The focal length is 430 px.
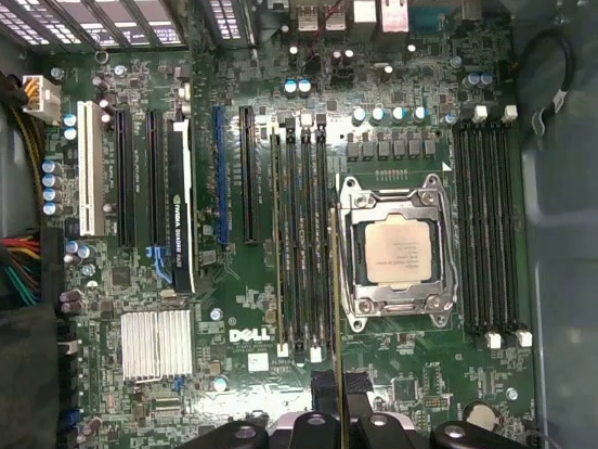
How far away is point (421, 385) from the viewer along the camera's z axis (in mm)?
282

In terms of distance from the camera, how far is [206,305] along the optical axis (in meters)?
0.285

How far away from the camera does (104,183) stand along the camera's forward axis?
11.27 inches

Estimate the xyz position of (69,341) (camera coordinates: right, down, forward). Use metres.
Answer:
(-0.148, 0.075, 0.279)

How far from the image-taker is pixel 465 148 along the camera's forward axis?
0.945ft

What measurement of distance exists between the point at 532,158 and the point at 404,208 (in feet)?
0.311

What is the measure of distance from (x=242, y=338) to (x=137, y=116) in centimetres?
16.4

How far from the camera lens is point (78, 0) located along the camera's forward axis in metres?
0.234

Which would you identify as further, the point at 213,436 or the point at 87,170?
the point at 87,170

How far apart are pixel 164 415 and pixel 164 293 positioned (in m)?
0.080

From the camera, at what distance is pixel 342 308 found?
28.3cm

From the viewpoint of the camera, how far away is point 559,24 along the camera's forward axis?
9.50 inches

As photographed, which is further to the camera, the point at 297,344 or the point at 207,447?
the point at 297,344

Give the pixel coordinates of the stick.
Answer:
(339, 319)

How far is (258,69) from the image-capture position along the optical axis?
11.52 inches

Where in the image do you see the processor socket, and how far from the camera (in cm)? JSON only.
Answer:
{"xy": [395, 248], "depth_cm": 27.9}

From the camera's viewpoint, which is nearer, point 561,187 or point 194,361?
point 561,187

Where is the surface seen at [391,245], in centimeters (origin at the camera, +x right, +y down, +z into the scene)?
(6.1, 1.4, 28.0)

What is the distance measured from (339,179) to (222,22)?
4.75 inches
